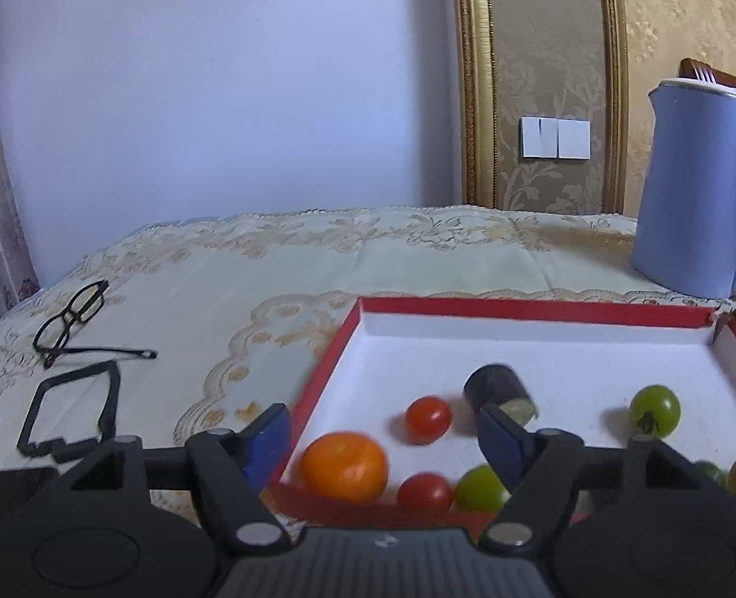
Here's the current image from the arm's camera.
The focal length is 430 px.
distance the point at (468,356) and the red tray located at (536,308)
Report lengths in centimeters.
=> I'd say 6.6 centimetres.
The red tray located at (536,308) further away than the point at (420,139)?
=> no
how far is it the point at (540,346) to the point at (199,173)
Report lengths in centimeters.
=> About 89.7 centimetres, straight-line.
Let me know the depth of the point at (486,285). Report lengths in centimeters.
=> The camera is 42.6 centimetres from the point at (486,285).
